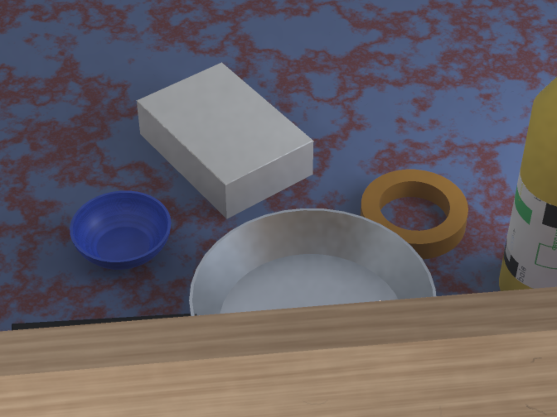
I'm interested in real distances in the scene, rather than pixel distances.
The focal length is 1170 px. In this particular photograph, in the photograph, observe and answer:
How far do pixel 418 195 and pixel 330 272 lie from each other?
15.4 centimetres

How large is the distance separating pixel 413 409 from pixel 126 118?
0.998 meters

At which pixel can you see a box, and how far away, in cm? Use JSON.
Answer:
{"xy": [225, 139], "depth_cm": 128.7}

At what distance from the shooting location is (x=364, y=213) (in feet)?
4.082

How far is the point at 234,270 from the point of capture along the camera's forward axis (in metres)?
1.199

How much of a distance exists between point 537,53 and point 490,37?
0.065 m

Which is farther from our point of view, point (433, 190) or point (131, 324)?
point (433, 190)

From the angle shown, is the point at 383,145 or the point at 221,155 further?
the point at 383,145

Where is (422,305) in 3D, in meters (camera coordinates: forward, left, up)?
(0.422, -0.052, -0.035)

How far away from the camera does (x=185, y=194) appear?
1.300m

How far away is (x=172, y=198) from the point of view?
1.295m

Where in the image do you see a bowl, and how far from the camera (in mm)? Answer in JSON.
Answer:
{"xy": [120, 229], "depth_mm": 1256}

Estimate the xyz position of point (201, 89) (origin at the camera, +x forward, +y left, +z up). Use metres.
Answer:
(1.349, 0.088, 0.137)

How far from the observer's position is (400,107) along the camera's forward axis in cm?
140.6

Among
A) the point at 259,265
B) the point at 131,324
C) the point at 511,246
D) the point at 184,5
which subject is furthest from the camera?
the point at 184,5

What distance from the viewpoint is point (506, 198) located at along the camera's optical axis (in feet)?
4.247

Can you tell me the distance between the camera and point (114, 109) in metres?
1.405

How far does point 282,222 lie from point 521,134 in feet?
1.106

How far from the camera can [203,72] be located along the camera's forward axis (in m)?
1.372
